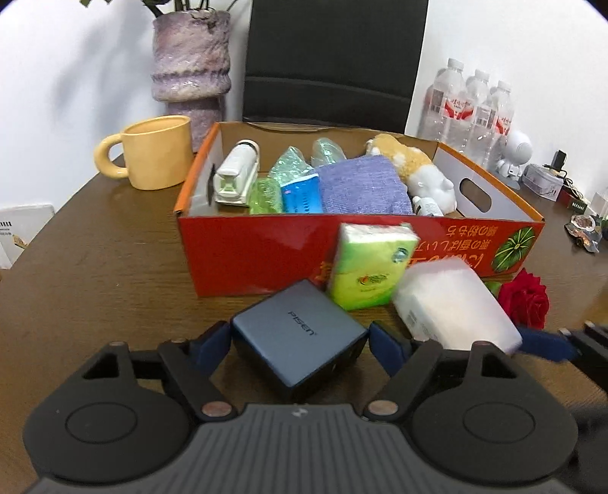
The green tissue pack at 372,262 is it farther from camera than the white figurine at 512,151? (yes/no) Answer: No.
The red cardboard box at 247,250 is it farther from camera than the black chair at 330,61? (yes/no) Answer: No.
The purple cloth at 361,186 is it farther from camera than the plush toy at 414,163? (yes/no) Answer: No.
